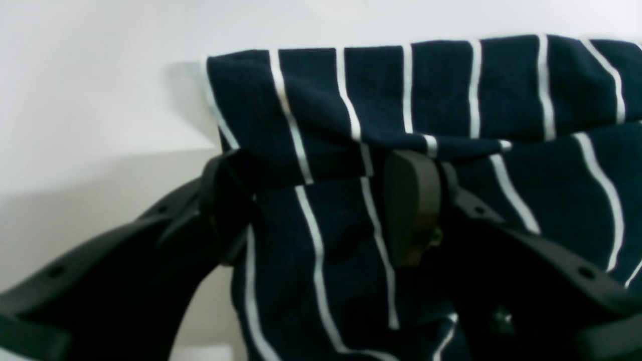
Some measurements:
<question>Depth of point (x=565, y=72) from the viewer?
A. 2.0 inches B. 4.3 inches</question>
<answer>B</answer>
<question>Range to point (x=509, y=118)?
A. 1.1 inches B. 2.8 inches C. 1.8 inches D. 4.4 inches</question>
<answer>D</answer>
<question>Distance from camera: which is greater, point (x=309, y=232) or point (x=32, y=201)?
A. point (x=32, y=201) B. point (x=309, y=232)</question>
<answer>A</answer>
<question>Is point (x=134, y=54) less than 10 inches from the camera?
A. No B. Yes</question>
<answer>B</answer>
